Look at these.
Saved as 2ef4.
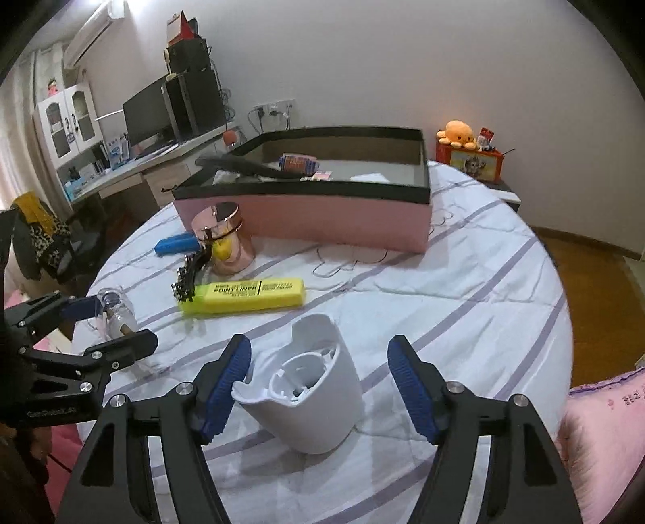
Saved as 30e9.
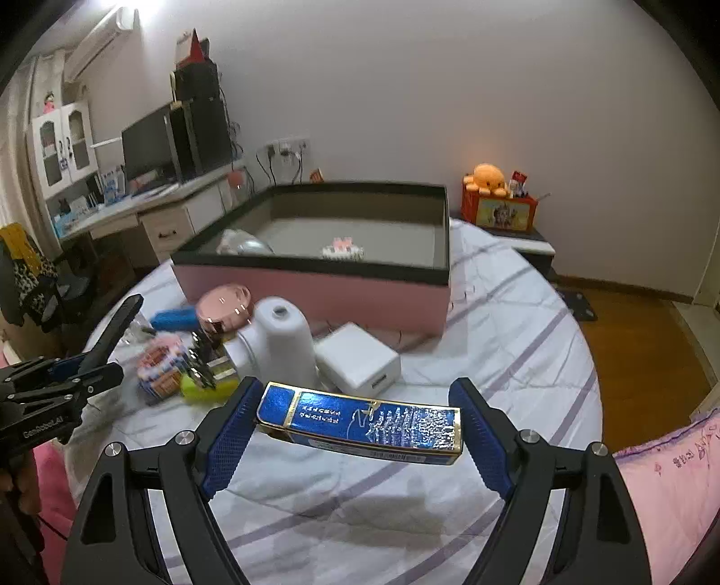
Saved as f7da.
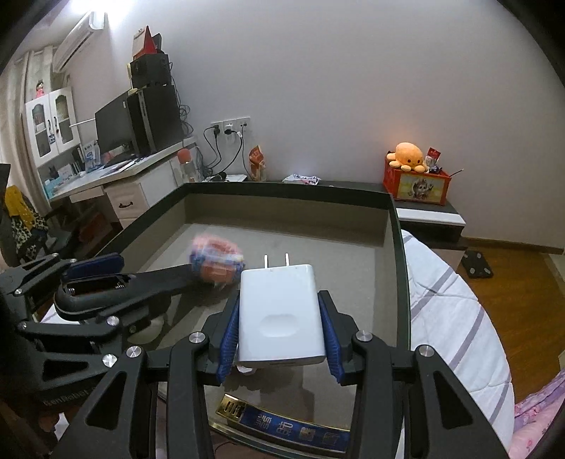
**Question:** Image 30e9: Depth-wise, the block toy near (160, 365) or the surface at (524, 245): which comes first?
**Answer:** block toy near (160, 365)

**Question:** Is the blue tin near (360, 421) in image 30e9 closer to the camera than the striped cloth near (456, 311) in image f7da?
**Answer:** yes

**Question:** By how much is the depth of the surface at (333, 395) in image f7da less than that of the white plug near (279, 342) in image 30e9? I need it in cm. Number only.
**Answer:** 4.3

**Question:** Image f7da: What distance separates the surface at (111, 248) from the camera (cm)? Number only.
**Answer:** 18.7

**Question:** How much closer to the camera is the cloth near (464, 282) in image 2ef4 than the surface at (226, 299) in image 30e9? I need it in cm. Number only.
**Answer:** 2.7

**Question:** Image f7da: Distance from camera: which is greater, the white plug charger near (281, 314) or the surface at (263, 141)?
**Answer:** surface at (263, 141)

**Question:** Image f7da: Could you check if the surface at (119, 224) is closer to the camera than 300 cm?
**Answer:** yes

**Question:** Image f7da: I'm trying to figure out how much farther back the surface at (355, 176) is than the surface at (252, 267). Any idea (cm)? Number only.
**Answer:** 88.8

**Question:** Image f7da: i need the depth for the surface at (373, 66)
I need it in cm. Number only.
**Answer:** 71.8

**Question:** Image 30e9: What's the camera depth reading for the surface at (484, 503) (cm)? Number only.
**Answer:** 10.5

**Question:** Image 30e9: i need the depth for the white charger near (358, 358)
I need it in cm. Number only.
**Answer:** 17.1

